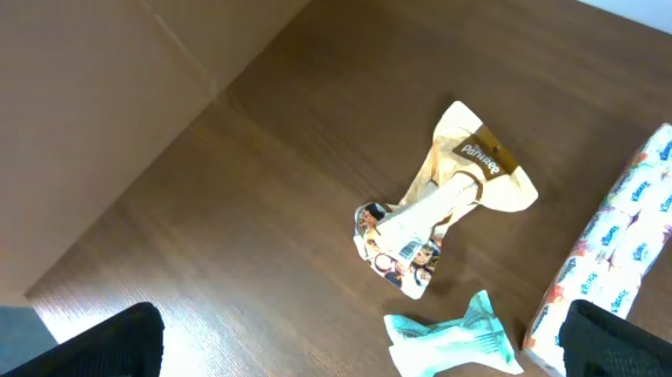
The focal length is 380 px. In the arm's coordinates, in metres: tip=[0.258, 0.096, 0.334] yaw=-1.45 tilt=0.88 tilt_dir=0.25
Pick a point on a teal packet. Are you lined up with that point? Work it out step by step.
Teal packet: at (431, 348)
Going straight down, the gripper lands at: (423, 346)
Error right in the picture ≈ 0.008 m
Error up in the picture ≈ -0.001 m
Picture right, in the arm's axes = (cos(yaw), sin(yaw)) = (cos(-1.45), sin(-1.45)) = (0.121, -0.993)
Picture up, in the arm's axes = (-sin(yaw), cos(yaw)) = (0.993, 0.121)
Move = error right × picture right + error up × picture up = 0.008 × (0.121, -0.993) + (-0.001) × (0.993, 0.121) = (0.000, -0.008) m
Target = tip + move = (0.258, 0.096) + (0.000, -0.008) = (0.258, 0.088) m
Distance to move = √(0.000² + (-0.008)²) = 0.008 m
Lined up (within 0.02 m)? 0.008 < 0.02, so yes
